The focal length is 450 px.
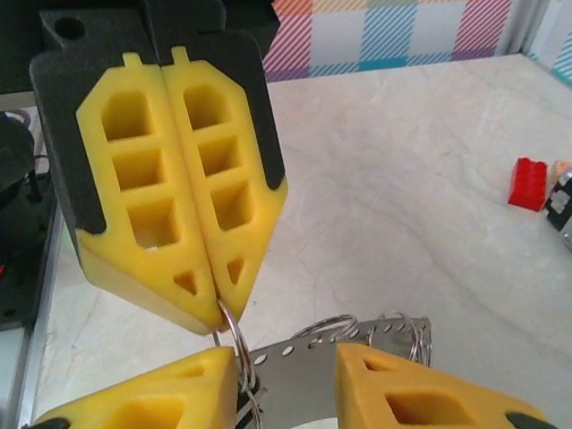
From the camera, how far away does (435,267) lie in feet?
1.383

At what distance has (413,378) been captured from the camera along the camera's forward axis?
0.247 ft

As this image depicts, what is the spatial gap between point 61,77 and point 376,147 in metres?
0.492

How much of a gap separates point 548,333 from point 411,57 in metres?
0.538

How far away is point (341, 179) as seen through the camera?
508mm

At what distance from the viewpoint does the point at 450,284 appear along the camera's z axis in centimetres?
40.8

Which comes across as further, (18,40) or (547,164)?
(547,164)

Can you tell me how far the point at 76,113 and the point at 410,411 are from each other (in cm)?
8.3

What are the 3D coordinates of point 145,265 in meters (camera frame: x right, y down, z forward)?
(-0.030, 0.011, 0.094)

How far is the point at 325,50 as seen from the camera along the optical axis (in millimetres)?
714

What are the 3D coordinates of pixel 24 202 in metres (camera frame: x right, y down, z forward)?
(-0.237, -0.011, 0.396)

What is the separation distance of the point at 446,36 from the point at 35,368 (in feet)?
2.470

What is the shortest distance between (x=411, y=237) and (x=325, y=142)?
17.6cm

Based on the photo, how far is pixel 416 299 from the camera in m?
0.396

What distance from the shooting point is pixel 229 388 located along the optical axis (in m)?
0.086

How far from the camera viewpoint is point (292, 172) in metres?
0.516

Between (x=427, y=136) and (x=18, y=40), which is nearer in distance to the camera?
(x=18, y=40)

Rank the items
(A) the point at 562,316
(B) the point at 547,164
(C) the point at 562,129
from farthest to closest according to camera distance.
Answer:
(C) the point at 562,129, (B) the point at 547,164, (A) the point at 562,316

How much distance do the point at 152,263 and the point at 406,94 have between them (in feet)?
2.012

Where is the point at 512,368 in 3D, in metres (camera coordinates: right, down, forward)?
(0.177, 0.121, 0.352)

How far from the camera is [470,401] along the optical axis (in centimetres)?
6.8

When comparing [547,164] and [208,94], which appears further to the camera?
[547,164]

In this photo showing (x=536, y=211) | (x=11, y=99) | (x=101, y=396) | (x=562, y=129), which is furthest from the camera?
(x=562, y=129)
